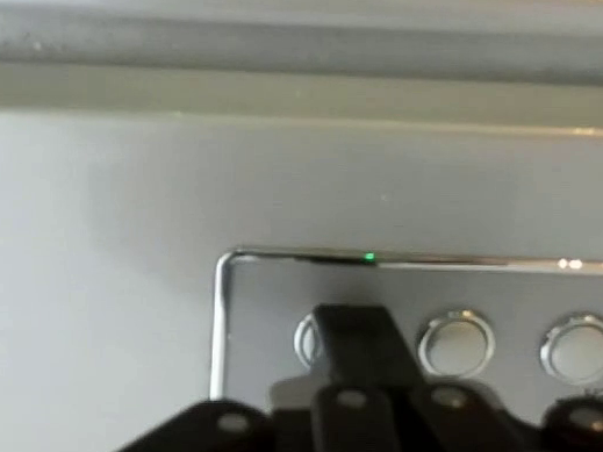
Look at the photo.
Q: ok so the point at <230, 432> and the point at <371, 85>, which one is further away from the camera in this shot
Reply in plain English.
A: Probably the point at <371, 85>.
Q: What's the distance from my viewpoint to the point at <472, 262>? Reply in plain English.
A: 17.5cm from the camera.
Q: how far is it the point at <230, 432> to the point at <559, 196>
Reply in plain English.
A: Just about 8.9cm.
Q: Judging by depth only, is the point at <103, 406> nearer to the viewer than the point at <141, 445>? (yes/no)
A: No
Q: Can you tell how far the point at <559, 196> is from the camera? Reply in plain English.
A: It's about 17.2cm away.
